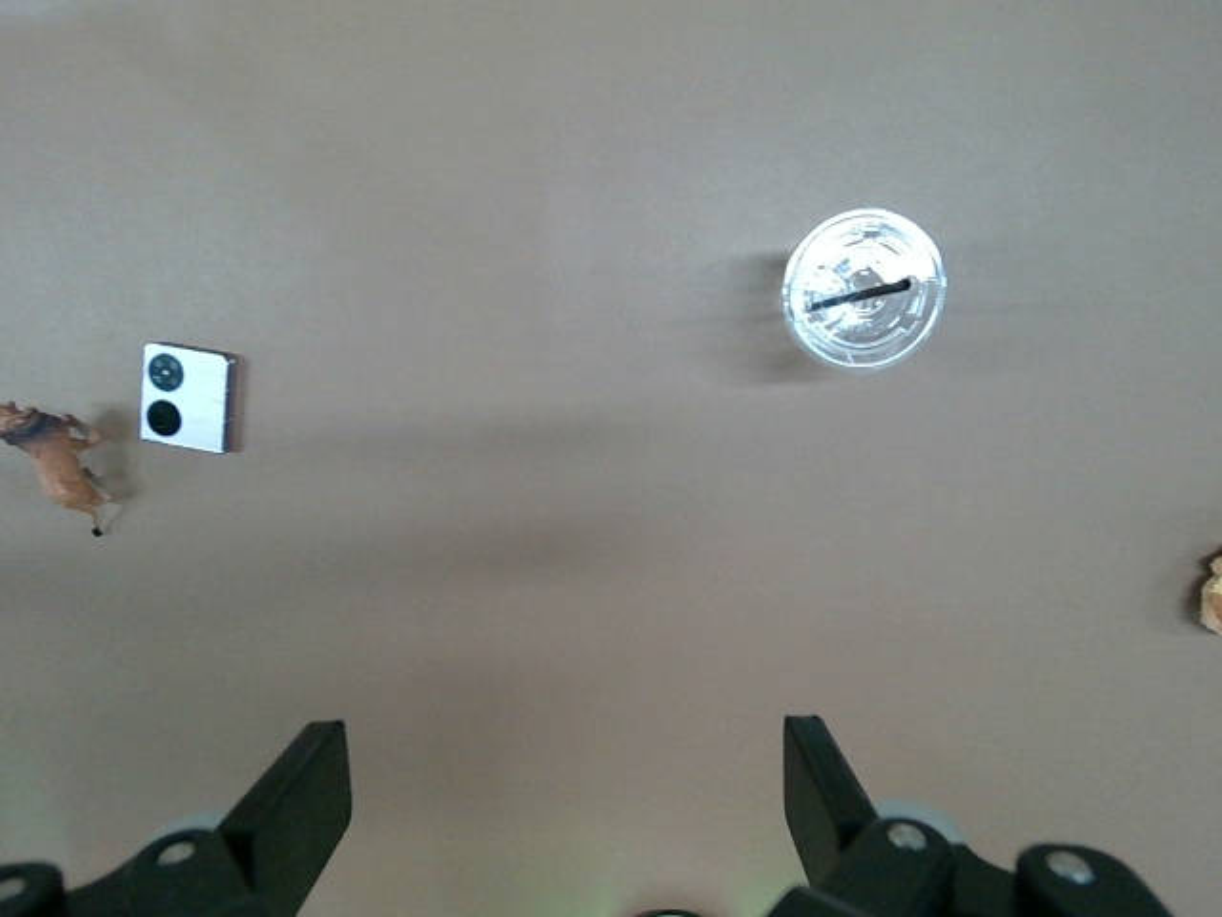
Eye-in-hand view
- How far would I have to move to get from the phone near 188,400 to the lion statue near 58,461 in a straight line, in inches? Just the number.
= 4.5
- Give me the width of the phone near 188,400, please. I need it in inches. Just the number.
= 3.2
